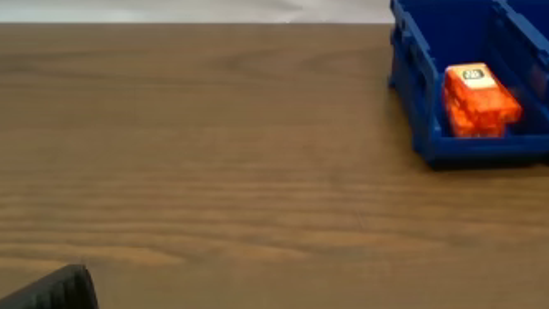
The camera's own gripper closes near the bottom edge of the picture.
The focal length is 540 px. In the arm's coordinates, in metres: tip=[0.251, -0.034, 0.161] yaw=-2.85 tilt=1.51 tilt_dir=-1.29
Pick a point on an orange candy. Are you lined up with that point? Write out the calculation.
Orange candy: at (482, 106)
Spot straight below the gripper: below the picture
Gap right in the picture ≈ 0.093 m
Gap up in the picture ≈ 0.283 m
Picture right, in the arm's axes = (cos(yaw), sin(yaw)) = (cos(-2.85), sin(-2.85)) = (-0.958, -0.287)
Picture up, in the arm's axes = (-sin(yaw), cos(yaw)) = (0.287, -0.958)
Move = gap right · picture right + gap up · picture up = 0.093 · (-0.958, -0.287) + 0.283 · (0.287, -0.958) = (-0.008, -0.298) m
New position = tip + move = (0.251, -0.034) + (-0.008, -0.298) = (0.243, -0.332) m
Length of the move = √((-0.008)² + (-0.298)²) = 0.298 m
Lined up (within 0.02 m)? 0.298 ≥ 0.02, so no
